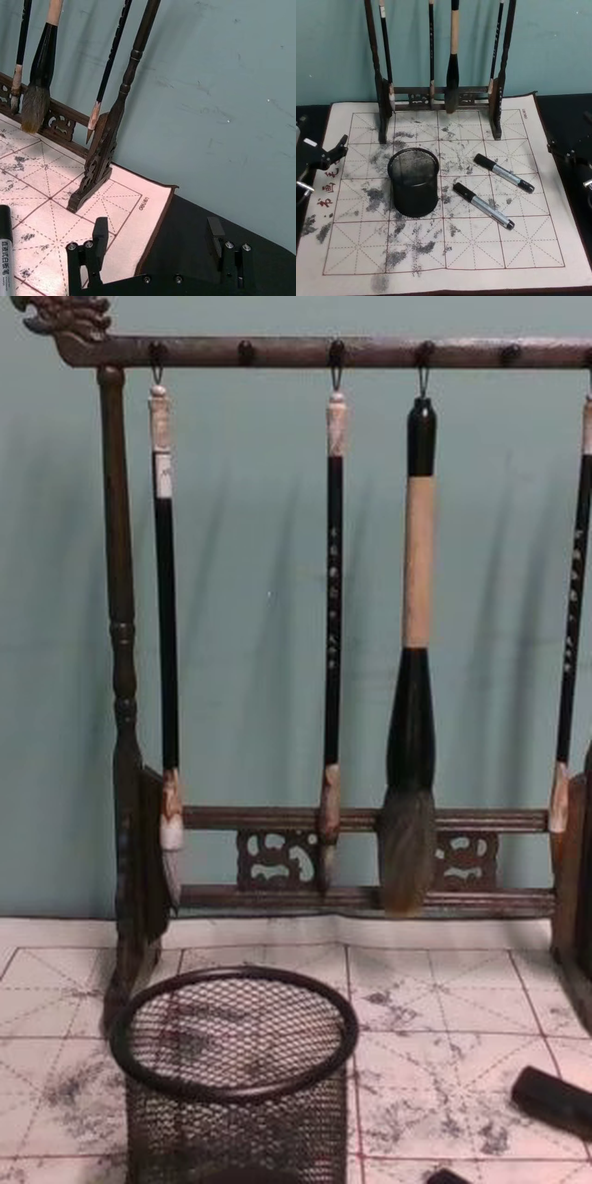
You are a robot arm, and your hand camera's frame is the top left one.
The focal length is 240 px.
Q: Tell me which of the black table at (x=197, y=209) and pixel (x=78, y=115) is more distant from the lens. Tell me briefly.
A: The black table at (x=197, y=209) is farther.
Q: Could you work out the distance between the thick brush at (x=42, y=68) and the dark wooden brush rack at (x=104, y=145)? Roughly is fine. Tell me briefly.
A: My estimate is 119 millimeters.
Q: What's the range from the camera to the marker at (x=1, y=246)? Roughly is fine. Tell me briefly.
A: I'd estimate 223 millimeters.
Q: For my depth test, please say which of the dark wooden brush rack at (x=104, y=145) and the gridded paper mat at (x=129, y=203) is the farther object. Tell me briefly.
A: I'd go with the gridded paper mat.
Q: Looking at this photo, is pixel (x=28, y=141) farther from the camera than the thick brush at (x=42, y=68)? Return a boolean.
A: True
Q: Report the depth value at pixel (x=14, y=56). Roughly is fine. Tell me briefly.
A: Looks like 441 millimeters.
